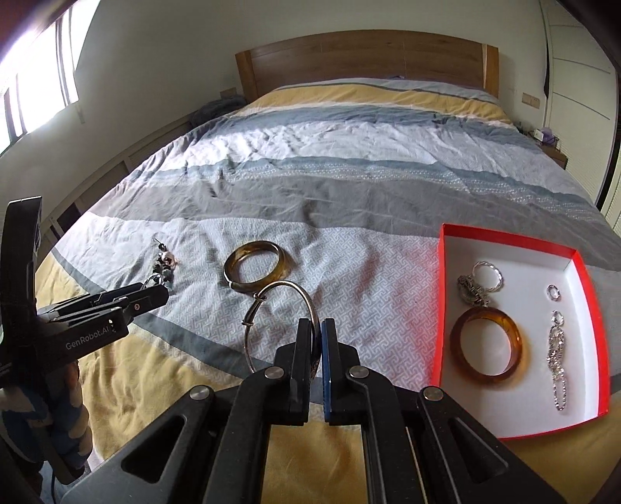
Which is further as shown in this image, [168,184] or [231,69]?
[231,69]

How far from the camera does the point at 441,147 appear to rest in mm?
488

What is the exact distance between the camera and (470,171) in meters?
0.39

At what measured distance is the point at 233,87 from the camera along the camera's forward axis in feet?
4.87

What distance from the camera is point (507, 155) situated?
469 millimetres

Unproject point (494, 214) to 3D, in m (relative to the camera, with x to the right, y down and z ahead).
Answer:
(0.269, -0.075, 0.283)

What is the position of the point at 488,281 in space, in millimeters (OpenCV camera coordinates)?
(184, 19, 208)

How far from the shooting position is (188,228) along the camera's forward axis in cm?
34.7

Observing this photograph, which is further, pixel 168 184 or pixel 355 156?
pixel 168 184

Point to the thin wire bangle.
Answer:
(280, 310)

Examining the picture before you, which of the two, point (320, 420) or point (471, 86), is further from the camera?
point (471, 86)

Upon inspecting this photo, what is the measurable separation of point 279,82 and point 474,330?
185.5cm

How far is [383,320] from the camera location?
206 mm

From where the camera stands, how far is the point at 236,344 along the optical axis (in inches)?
8.16

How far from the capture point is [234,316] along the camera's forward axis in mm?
230

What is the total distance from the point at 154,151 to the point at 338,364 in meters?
1.91

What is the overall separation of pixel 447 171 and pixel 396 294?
324mm

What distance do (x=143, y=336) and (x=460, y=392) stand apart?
331mm
